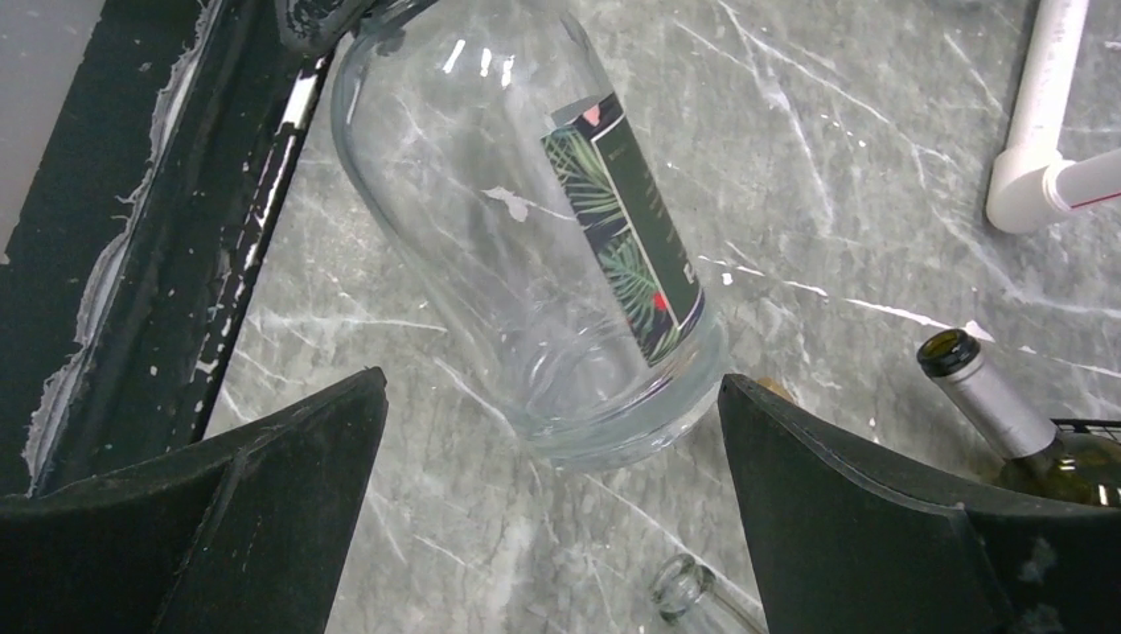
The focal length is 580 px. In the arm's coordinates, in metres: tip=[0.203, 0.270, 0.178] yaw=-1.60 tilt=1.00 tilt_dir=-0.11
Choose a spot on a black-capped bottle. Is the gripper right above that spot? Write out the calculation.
Black-capped bottle: at (1060, 465)
Spot straight below the gripper: (538, 386)
Offset right in the image ≈ 0.266 m
Offset up in the image ≈ -0.039 m
Image right, in the arm's axes = (cos(yaw), sin(yaw)) = (cos(-1.60), sin(-1.60)) = (-0.029, -1.000)
Image up, in the arm's axes = (-sin(yaw), cos(yaw)) = (1.000, -0.029)
Move = offset right * image right + offset up * image up = 0.266 * (-0.029, -1.000) + (-0.039) * (1.000, -0.029) = (-0.047, -0.265) m
Target = tip + move = (0.203, 0.270) + (-0.047, -0.265) = (0.156, 0.005) m
Length of the move = sqrt((-0.047)^2 + (-0.265)^2) = 0.269 m
Lined up (within 0.02 m)? 0.269 >= 0.02, so no
